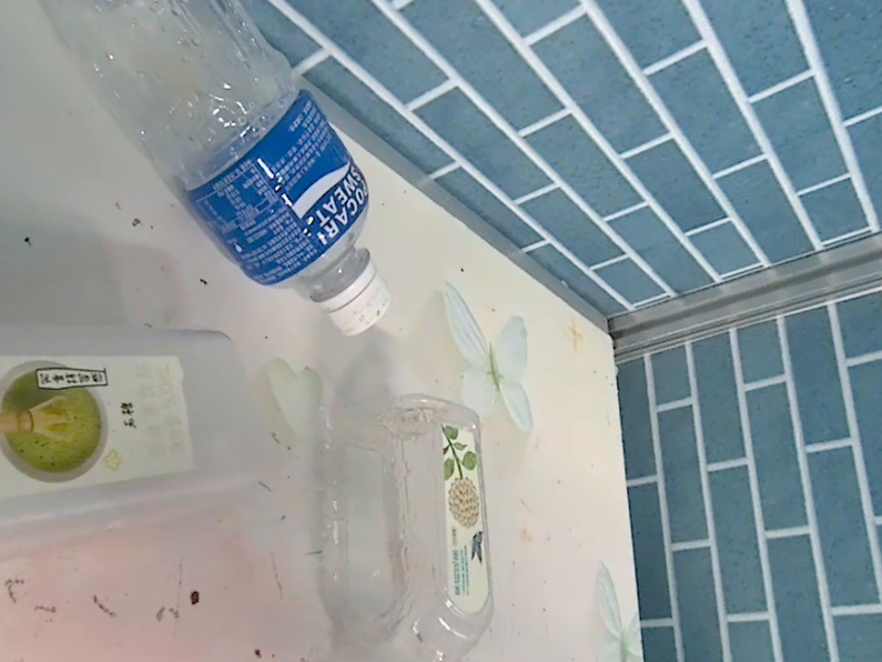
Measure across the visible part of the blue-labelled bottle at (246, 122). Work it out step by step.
Actual size ≈ 6.2 cm
Edge pixels: (165, 178), (298, 88)
Apparent size = √((298 − 165)² + (178 − 88)²) = 161 px
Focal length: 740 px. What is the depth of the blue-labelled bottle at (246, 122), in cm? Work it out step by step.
Depth = focal length × actual size ÷ apparent size = 740 × 6.2 ÷ 161 = 28.5 cm
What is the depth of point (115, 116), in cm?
29.7
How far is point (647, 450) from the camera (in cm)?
72.5
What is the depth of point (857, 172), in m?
0.53
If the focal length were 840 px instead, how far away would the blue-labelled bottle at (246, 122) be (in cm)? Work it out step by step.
Depth = focal length × actual size ÷ apparent size = 840 × 6.2 ÷ 161 = 32.3 cm
